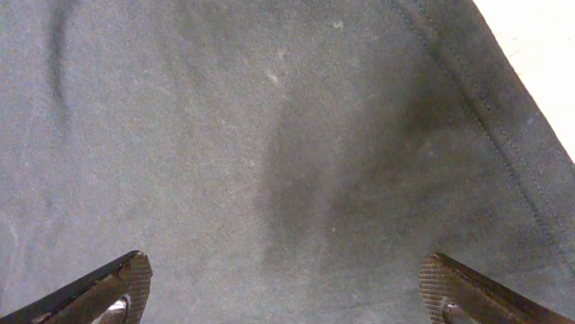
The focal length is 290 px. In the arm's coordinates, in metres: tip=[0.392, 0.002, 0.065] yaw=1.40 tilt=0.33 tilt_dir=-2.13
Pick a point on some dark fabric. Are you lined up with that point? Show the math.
Dark fabric: pixel (290, 143)
Going straight down, the gripper lands at: (325, 186)
Offset right in the picture ≈ -0.020 m
Offset up in the picture ≈ 0.023 m
Picture right, in the arm's axes = (cos(yaw), sin(yaw)) = (cos(1.40), sin(1.40)) = (0.170, 0.985)
Picture up, in the arm's axes = (-sin(yaw), cos(yaw)) = (-0.985, 0.170)
Move = offset right × picture right + offset up × picture up = -0.020 × (0.170, 0.985) + 0.023 × (-0.985, 0.170) = (-0.026, -0.016) m
New position = tip + move = (0.392, 0.002) + (-0.026, -0.016) = (0.366, -0.014) m
Length of the move = √((-0.026)² + (-0.016)²) = 0.031 m
Lined up (within 0.02 m)? 0.031 ≥ 0.02, so no
